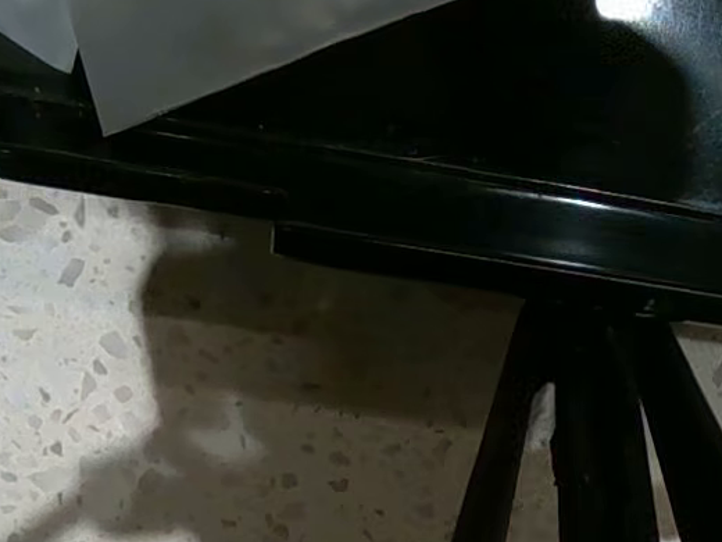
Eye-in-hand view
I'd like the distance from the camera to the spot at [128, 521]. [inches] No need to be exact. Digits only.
7
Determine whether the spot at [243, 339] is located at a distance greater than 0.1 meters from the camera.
yes
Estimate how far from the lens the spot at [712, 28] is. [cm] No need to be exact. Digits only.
14
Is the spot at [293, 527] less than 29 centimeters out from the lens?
yes
